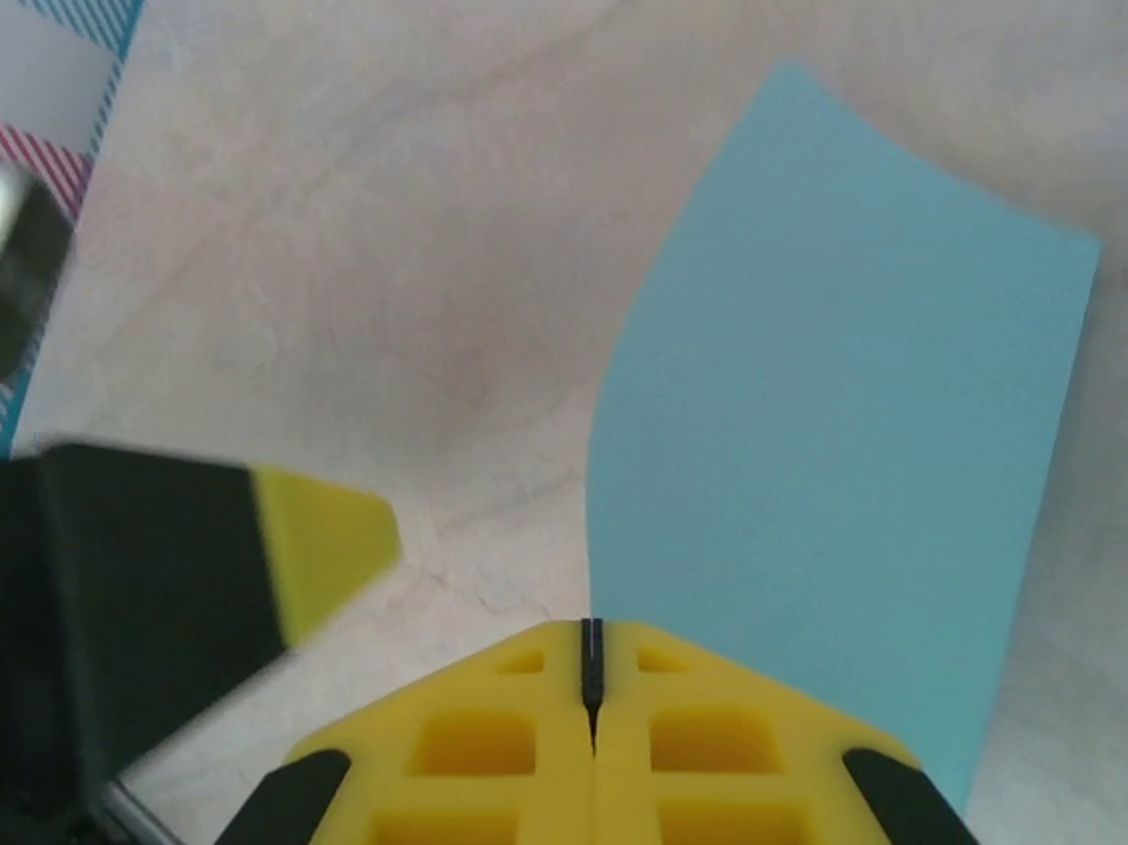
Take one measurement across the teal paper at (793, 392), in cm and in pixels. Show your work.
True span ≈ 13.5 cm
Edge pixels: (633, 307), (1033, 520)
Span in pixels = √((1033 − 633)² + (520 − 307)²) = 453 px
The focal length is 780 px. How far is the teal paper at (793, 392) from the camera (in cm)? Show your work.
Distance = focal length × true span / span in pixels = 780 × 13.5 / 453 = 23.2 cm
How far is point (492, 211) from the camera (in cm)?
32.1
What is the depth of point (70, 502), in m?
0.133
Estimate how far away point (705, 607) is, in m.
0.234
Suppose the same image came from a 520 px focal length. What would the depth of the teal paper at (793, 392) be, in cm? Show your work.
Distance = focal length × true span / span in pixels = 520 × 13.5 / 453 = 15.5 cm
